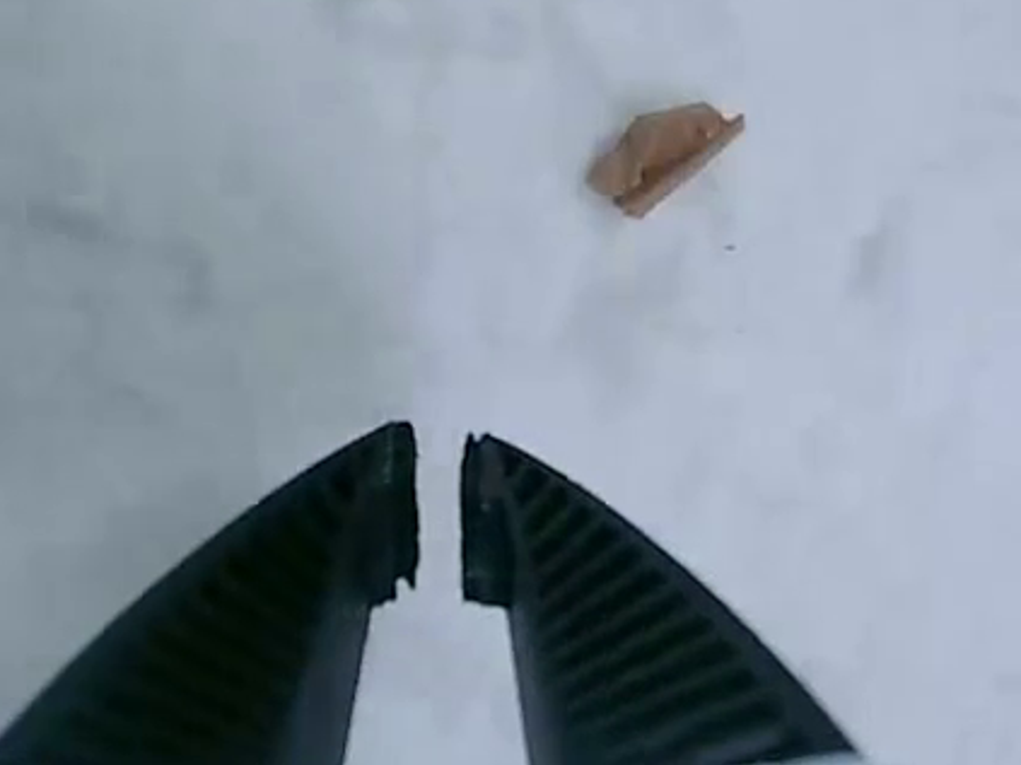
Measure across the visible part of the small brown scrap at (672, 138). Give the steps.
Real size: about 2.2 cm
Edge pixels: (605, 197), (711, 106)
Size in the image = sqrt((711 - 605)^2 + (197 - 106)^2) = 140 px
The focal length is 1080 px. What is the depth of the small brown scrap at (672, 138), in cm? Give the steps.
Depth = focal length * real size / size in the image = 1080 * 2.2 / 140 = 17.0 cm
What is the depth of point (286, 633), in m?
0.103
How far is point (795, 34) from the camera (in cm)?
17.5
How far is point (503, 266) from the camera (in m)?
0.171
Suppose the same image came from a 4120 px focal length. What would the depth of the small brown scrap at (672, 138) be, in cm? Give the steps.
Depth = focal length * real size / size in the image = 4120 * 2.2 / 140 = 64.7 cm
